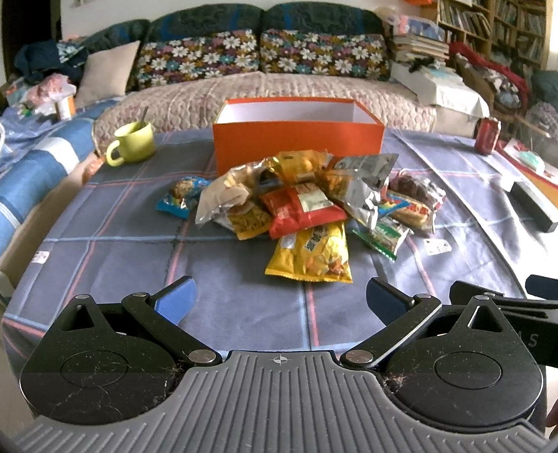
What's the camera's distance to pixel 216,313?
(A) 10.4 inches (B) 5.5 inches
A
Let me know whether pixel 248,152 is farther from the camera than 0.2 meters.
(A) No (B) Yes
B
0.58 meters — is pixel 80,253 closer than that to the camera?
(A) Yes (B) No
A
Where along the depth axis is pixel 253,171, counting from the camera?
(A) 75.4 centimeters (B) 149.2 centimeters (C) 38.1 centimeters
C
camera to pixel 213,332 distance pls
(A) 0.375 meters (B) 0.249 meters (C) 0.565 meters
B
